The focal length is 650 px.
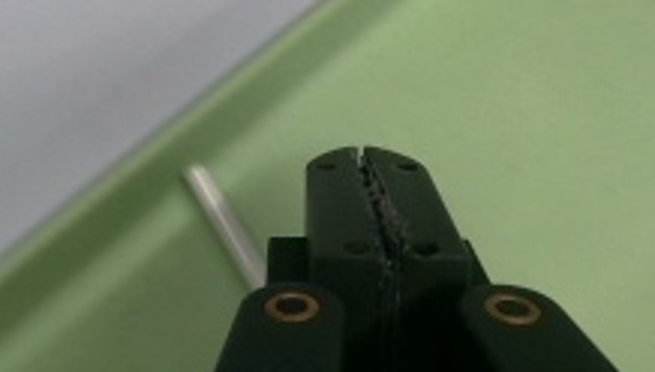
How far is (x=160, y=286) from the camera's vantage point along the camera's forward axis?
0.117 meters

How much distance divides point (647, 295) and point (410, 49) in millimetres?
70

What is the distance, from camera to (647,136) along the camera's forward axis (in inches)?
5.75

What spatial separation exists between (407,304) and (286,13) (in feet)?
0.291

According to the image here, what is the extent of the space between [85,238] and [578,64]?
0.370ft

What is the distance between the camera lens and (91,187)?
0.122 metres

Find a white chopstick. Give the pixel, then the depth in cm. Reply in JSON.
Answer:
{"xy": [214, 208], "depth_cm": 12.3}

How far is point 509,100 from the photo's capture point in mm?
143

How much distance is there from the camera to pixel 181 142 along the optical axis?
0.387 feet

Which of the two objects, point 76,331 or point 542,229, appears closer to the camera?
point 76,331

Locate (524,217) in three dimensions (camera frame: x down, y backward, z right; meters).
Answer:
(0.006, -0.134, 0.040)

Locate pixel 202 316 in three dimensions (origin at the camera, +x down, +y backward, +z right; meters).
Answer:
(0.023, -0.116, -0.022)

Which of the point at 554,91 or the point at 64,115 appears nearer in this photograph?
the point at 64,115

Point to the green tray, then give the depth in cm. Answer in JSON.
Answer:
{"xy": [641, 28], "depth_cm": 15.7}

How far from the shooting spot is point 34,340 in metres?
0.109

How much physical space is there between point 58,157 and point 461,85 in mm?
85

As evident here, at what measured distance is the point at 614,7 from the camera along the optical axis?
15.8cm

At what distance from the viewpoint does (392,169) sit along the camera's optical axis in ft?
0.297

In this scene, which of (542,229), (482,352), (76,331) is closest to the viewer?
(482,352)
